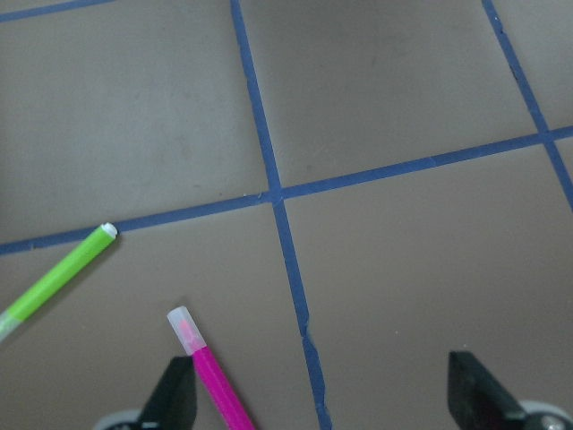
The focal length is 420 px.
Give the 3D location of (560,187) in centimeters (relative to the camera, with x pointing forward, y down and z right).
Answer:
(34.8, -2.3, 22.8)

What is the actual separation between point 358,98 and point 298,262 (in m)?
0.159

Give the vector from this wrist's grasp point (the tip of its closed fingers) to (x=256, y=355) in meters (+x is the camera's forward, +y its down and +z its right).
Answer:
(0.155, 0.048, -0.036)

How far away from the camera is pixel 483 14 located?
39.8cm

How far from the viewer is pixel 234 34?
39.6cm

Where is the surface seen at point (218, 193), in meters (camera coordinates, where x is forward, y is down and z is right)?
(0.352, -0.019, -0.059)

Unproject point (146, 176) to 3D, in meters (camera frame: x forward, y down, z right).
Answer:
(0.357, -0.033, -0.122)

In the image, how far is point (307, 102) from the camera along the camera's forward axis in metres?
0.375

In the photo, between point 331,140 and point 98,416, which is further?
point 331,140

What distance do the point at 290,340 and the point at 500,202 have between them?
206 millimetres

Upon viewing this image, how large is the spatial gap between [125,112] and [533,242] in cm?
36.5

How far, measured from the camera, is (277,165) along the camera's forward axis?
0.358 meters

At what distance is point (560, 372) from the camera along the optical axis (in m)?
0.307

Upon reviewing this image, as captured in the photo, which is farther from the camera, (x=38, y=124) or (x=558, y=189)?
(x=38, y=124)

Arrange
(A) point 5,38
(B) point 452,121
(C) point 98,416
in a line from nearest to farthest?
(C) point 98,416
(B) point 452,121
(A) point 5,38

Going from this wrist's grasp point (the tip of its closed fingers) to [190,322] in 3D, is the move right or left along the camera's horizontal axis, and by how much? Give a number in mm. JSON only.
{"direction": "left", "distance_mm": 86}

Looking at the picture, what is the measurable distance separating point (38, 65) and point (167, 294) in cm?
25.5

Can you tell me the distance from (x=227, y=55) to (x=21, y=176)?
0.694 feet

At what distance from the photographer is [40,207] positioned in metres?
0.351

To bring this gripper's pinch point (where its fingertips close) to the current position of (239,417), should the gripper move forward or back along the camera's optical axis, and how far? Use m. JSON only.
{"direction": "forward", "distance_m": 0.134}

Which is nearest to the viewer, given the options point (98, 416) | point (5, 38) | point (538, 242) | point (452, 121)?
point (98, 416)

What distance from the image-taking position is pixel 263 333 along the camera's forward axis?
0.319 m

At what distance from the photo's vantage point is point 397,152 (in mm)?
359

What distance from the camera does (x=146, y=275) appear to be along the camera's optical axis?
0.334 metres

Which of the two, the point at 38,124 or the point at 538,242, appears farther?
the point at 38,124

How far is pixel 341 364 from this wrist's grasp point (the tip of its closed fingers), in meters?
0.164
